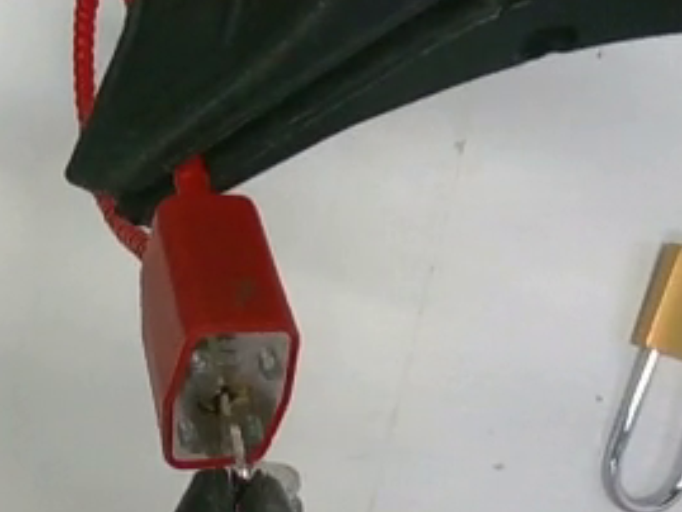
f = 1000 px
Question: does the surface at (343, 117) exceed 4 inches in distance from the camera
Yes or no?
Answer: Yes

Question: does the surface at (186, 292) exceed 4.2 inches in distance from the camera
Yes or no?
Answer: Yes

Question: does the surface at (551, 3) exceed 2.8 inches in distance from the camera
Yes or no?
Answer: Yes

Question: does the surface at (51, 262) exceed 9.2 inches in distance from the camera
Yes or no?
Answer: Yes

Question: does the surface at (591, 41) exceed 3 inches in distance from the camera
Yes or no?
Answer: Yes

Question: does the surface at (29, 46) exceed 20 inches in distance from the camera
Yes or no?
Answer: No

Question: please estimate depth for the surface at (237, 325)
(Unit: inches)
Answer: About 5.5 inches

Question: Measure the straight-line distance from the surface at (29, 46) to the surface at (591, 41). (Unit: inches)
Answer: About 7.7 inches

